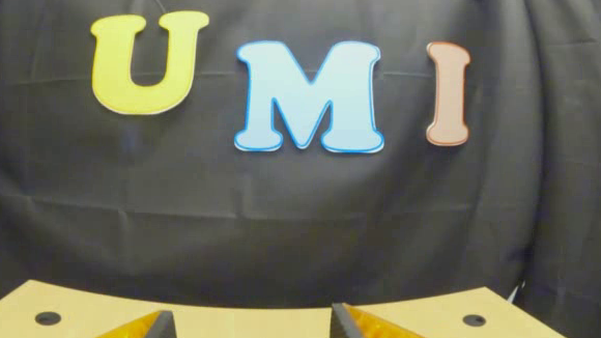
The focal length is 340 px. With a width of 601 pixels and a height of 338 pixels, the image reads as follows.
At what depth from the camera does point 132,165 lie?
58.5 centimetres

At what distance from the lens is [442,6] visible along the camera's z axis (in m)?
0.67

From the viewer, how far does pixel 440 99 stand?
683 millimetres

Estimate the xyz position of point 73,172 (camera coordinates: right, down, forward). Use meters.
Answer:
(-0.460, 0.012, 0.554)

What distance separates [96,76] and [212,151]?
1.009ft

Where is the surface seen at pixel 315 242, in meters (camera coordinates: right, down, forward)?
(0.034, 0.174, 0.676)

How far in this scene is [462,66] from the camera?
68.4 cm

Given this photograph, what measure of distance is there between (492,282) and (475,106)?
0.56m

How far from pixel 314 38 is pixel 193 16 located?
25.9 centimetres

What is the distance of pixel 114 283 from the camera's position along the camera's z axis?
0.60 metres

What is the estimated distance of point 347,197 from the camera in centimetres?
67.6

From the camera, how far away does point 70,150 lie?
549 mm

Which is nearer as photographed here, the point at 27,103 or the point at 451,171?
the point at 27,103

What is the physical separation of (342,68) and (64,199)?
26.00 inches

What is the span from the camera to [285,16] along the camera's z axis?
621 millimetres
